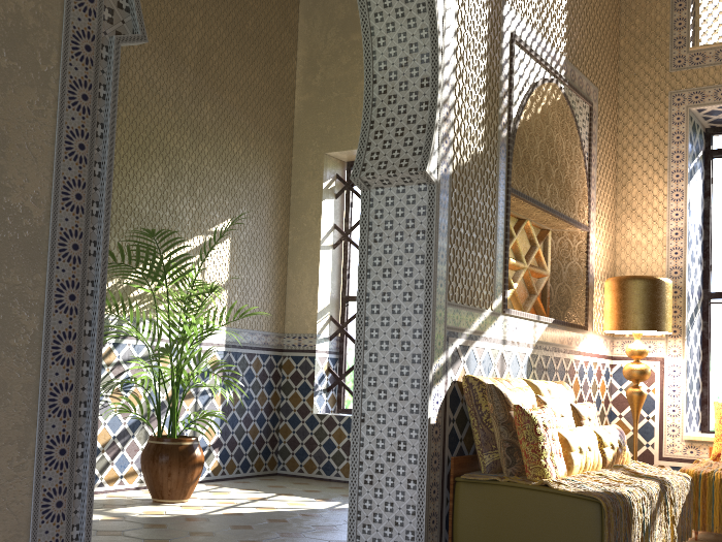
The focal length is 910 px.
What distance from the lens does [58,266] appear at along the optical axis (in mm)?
4114

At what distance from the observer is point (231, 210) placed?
43.1 ft

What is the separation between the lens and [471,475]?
24.1 ft

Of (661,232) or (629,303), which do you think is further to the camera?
(661,232)

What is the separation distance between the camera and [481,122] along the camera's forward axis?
26.9ft

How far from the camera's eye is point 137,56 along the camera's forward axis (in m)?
11.6

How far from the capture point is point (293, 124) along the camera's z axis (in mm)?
14536

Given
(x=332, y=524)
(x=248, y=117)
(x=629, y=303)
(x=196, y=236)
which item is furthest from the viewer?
(x=248, y=117)

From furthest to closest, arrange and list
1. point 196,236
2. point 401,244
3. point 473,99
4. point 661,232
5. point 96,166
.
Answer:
point 196,236 > point 661,232 > point 473,99 > point 401,244 > point 96,166

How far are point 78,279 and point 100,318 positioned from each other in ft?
0.70

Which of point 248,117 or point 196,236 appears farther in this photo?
point 248,117

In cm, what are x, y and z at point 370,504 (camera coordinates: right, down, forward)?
(8, 188, 731)

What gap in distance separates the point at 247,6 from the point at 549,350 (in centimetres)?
721

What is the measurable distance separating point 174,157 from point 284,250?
8.84ft

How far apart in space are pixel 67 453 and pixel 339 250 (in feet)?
34.3

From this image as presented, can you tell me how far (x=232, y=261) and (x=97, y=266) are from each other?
885 cm

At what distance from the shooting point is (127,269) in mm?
11355

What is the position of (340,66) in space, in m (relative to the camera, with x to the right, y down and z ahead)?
(-0.32, -3.13, 14.19)

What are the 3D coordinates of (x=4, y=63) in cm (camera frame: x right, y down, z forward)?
(-154, -89, 392)

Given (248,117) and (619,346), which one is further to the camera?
(248,117)

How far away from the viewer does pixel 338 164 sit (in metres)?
14.5

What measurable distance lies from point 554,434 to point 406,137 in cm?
269

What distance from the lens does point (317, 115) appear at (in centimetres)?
1432
